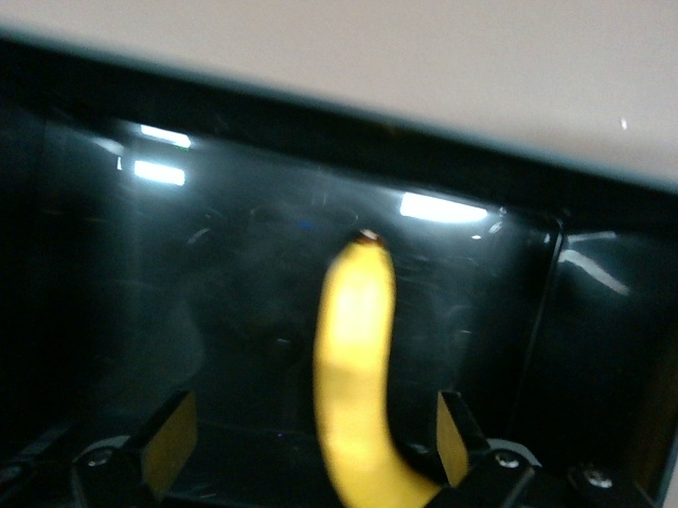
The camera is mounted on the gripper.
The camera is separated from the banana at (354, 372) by 21.0 centimetres.
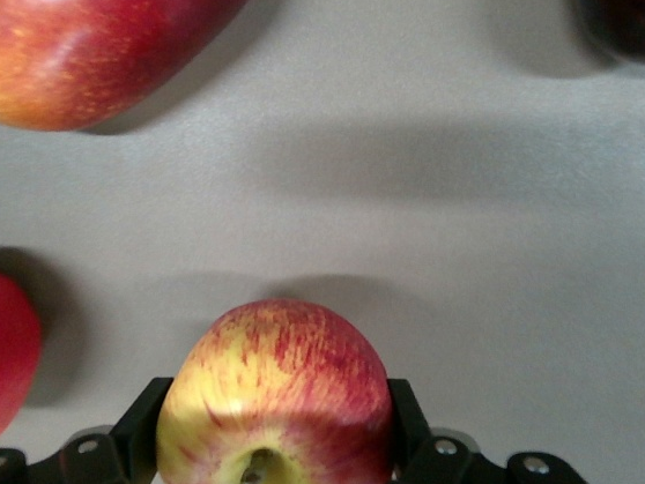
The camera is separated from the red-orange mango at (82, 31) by 12.5 centimetres.
